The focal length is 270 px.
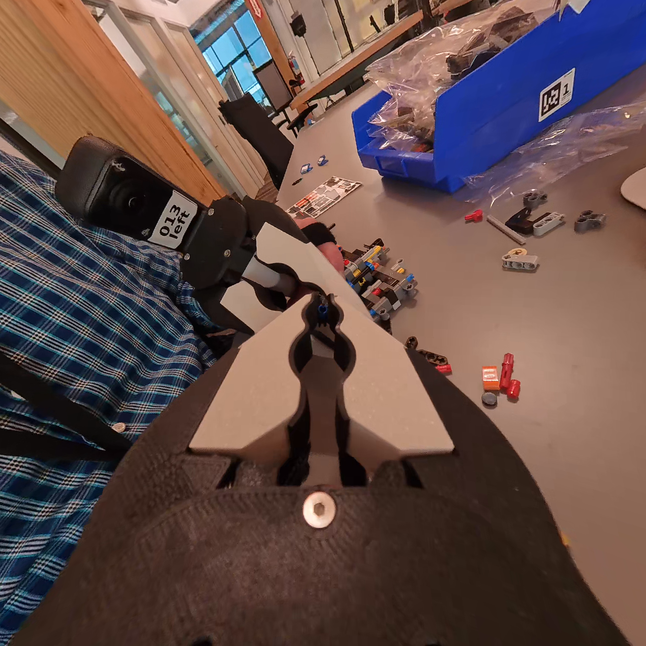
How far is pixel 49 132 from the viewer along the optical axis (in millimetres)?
523

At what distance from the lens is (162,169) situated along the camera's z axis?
58.0 cm

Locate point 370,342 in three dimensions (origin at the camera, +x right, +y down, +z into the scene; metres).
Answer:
(0.017, 0.007, 0.097)

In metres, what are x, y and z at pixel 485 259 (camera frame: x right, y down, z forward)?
(0.140, -0.055, 0.234)

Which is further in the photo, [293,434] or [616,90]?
[616,90]

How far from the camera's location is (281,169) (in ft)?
3.267

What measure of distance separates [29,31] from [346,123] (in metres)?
0.790

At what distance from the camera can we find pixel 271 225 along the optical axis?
18.8 cm

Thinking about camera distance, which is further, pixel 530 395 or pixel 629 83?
pixel 629 83

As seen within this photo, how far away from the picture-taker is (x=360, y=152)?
1.432ft

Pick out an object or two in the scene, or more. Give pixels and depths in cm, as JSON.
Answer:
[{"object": "plaid shirt", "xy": [87, 297], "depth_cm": 21.0}]

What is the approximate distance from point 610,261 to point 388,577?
0.793 ft

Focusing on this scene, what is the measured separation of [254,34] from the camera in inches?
182.75

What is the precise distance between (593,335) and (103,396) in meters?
0.325

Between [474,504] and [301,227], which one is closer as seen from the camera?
[474,504]

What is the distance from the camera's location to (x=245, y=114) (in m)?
1.018

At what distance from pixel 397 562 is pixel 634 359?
180mm

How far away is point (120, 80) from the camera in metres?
0.536
